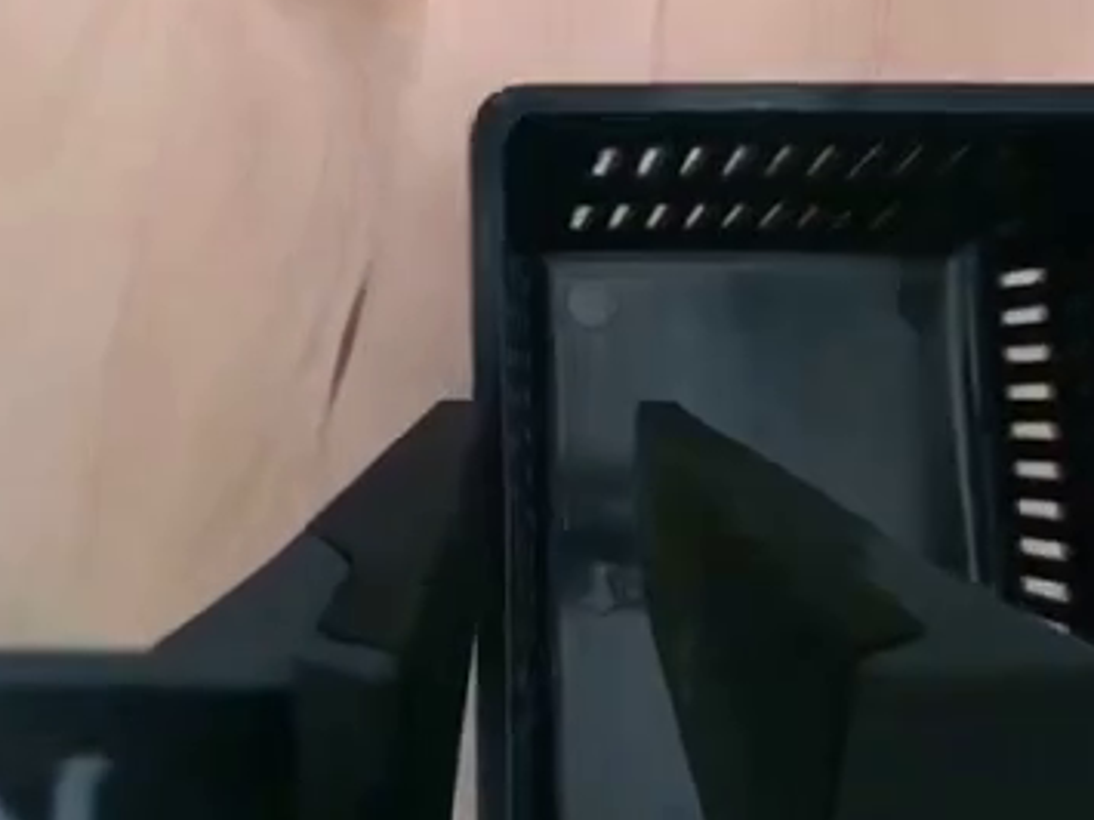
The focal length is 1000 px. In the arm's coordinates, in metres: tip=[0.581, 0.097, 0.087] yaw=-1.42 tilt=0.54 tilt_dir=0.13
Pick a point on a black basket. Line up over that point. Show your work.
Black basket: at (929, 275)
Going straight down, the gripper lands at: (498, 479)
Gap right in the picture ≈ 0.084 m
Gap up in the picture ≈ 0.040 m
Picture right, in the arm's axes = (cos(yaw), sin(yaw)) = (cos(-1.42), sin(-1.42)) = (0.150, -0.989)
Picture up, in the arm's axes = (-sin(yaw), cos(yaw)) = (0.989, 0.150)
Move = gap right × picture right + gap up × picture up = 0.084 × (0.150, -0.989) + 0.040 × (0.989, 0.150) = (0.052, -0.077) m
New position = tip + move = (0.581, 0.097) + (0.052, -0.077) = (0.633, 0.020) m
Length of the move = √(0.052² + (-0.077)²) = 0.093 m
Lined up before the move (within 0.02 m)? 0.093 ≥ 0.02, so no
